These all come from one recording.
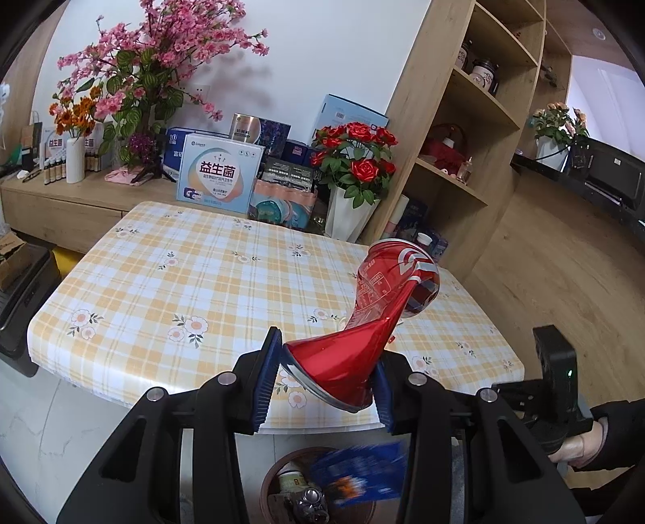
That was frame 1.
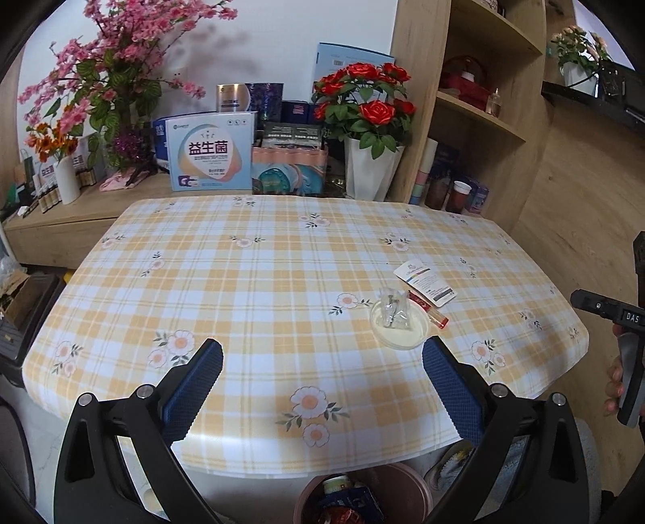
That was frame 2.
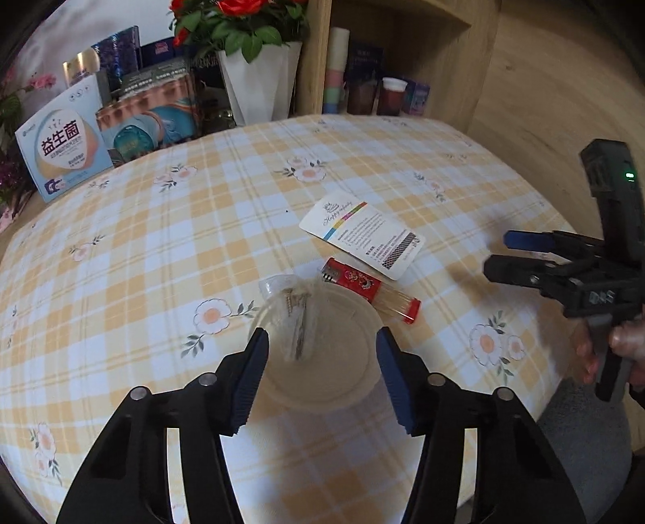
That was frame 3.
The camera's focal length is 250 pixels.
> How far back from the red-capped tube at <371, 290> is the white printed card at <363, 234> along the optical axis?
31 mm.
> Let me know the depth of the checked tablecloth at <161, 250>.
Somewhere near 208 mm.
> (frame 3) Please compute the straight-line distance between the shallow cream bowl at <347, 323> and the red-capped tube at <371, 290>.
My estimate is 34 mm.
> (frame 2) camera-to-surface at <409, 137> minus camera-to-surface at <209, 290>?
Depth difference is 269 mm.
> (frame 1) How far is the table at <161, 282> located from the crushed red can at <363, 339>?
Close to 434 mm.
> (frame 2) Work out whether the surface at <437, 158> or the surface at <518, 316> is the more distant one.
The surface at <437, 158> is farther.
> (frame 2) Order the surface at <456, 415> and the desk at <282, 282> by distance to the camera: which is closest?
That would be the surface at <456, 415>.
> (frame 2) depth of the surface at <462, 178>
Looks like 852 mm.
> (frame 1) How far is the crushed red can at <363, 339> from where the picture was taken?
Its depth is about 97 mm.
